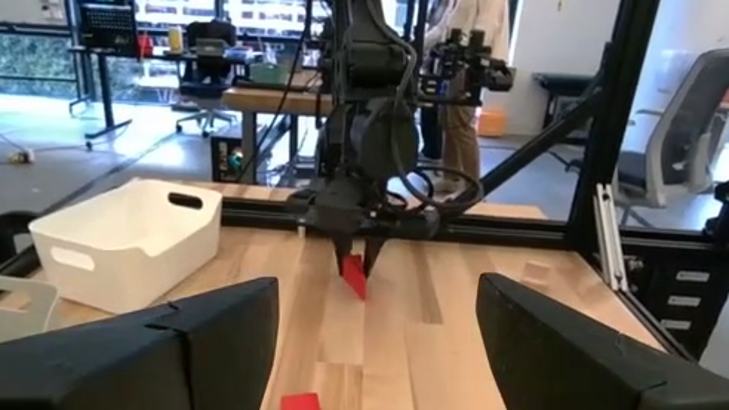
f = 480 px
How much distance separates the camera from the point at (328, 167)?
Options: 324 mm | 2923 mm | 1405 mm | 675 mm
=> 675 mm
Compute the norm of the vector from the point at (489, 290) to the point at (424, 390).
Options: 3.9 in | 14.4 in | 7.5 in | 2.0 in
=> 14.4 in
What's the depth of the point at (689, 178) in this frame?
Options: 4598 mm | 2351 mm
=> 2351 mm
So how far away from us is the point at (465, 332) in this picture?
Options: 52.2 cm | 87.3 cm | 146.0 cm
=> 52.2 cm
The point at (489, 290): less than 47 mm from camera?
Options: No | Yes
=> No
